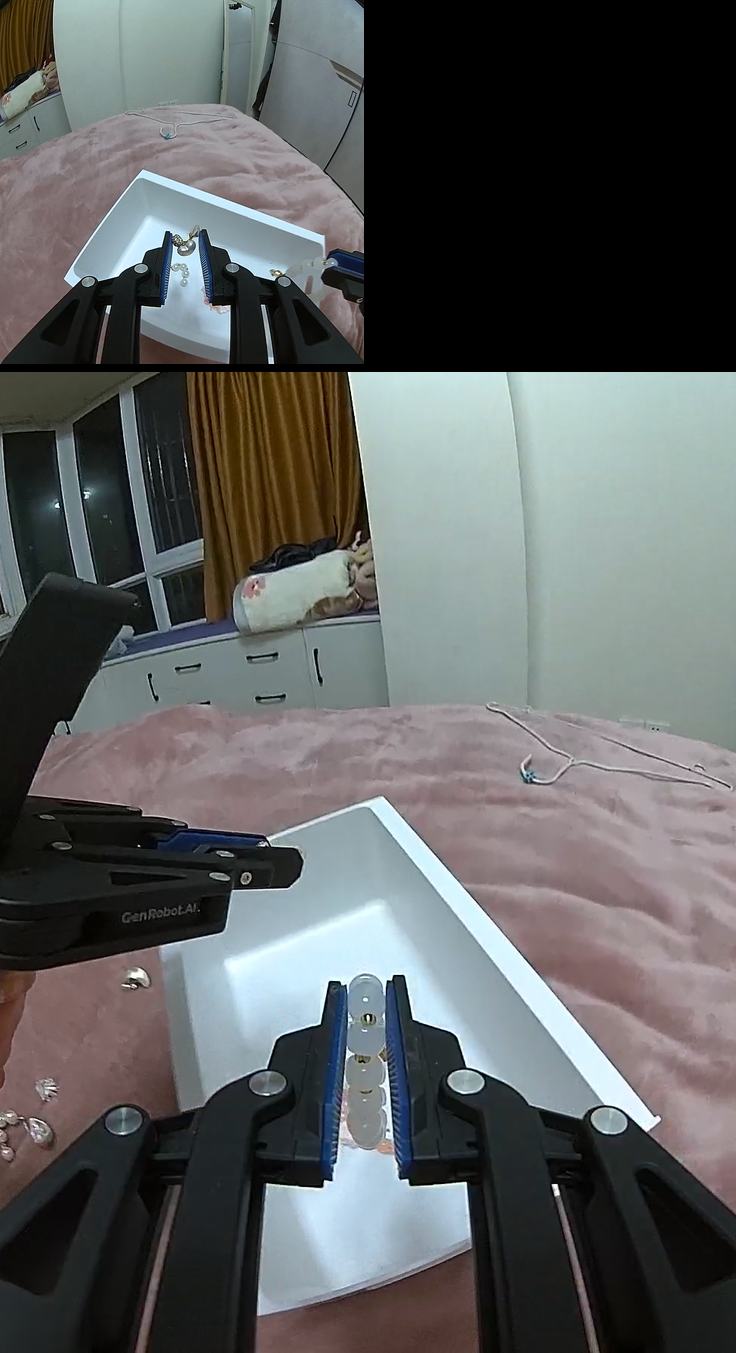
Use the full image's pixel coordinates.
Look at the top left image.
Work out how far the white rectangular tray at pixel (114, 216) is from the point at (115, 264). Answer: 0.093 m
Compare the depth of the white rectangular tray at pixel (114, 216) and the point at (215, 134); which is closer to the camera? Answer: the white rectangular tray at pixel (114, 216)
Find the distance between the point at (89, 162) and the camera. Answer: 0.390 m
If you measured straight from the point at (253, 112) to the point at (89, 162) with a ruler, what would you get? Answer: 1.822 m
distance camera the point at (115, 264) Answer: 0.236 m
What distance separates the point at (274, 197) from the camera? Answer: 0.334 m
